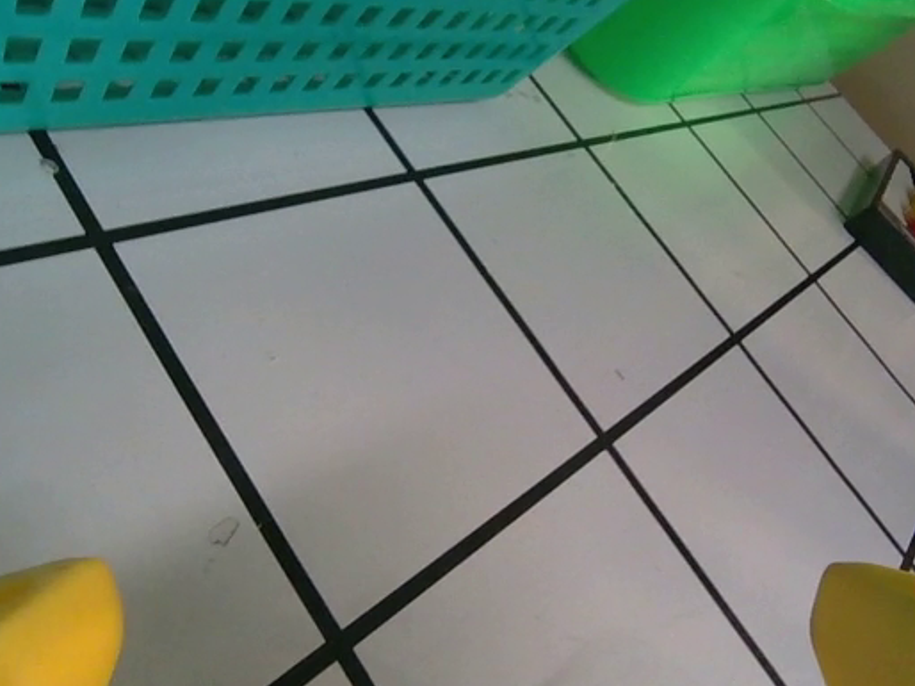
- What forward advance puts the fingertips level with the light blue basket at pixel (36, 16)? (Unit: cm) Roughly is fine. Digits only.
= 6
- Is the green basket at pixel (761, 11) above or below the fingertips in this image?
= above
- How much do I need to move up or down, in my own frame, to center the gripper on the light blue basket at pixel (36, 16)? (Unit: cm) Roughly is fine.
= 7 up
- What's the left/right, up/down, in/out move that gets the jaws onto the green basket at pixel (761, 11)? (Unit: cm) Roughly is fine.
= 12 to the right, then 7 up, then 23 forward
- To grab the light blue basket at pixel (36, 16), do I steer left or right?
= left
